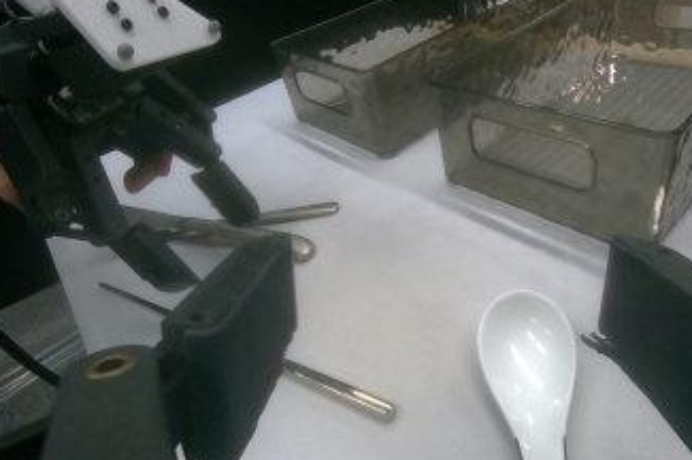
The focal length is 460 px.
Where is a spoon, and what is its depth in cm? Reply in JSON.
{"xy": [526, 341], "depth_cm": 21.5}
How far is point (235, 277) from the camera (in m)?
0.077
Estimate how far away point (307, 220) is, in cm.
33.7
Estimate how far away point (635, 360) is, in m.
0.089
